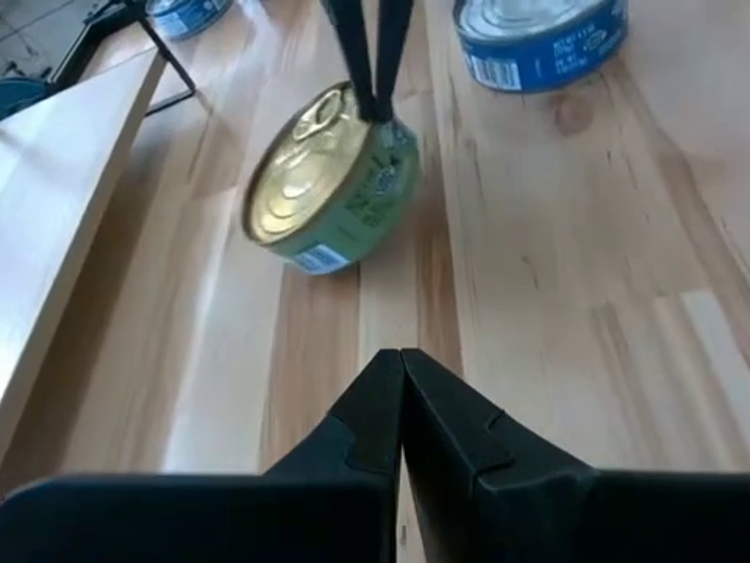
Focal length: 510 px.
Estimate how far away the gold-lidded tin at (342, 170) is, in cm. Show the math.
True span ~ 6.7 cm
Endpoints: (280, 253), (379, 122)
Span in pixels = sqrt((379 - 280)**2 + (253 - 122)**2) = 164 px
Distance = focal length * true span / span in pixels = 510 * 6.7 / 164 = 20.8 cm
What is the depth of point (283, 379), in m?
0.224
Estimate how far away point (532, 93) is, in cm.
25.9
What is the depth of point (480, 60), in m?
0.260
